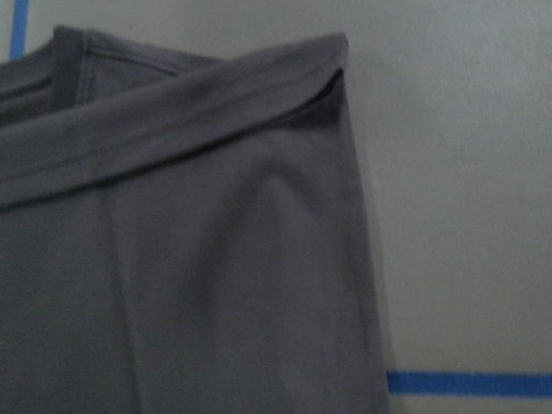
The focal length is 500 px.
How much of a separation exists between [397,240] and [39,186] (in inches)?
7.48

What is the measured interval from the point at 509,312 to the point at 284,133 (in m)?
0.127

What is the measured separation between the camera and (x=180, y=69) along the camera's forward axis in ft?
0.866

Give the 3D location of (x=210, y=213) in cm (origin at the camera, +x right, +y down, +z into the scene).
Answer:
(-3.2, 0.3, 24.4)

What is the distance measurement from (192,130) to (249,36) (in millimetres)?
57

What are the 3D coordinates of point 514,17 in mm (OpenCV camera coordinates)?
(109, -86, 224)

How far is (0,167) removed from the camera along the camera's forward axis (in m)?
0.285

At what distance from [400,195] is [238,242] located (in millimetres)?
78

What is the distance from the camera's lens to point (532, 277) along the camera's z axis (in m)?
0.205

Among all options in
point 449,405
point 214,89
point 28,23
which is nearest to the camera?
point 449,405

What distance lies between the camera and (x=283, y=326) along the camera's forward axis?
0.224 meters

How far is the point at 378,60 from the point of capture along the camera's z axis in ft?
0.782

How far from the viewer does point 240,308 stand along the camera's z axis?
0.231 meters

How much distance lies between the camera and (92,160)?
0.268 meters

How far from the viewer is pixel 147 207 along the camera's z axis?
255mm

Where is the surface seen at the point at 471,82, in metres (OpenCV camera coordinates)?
(0.089, -0.057, 0.225)

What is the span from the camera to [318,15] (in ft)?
0.820

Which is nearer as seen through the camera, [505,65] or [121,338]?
[505,65]

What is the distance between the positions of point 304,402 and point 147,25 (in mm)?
209

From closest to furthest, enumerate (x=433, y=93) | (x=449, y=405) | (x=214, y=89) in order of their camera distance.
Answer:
1. (x=449, y=405)
2. (x=433, y=93)
3. (x=214, y=89)

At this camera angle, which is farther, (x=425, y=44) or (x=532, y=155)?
(x=425, y=44)

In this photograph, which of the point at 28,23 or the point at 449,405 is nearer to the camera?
the point at 449,405

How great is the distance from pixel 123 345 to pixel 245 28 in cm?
16.9
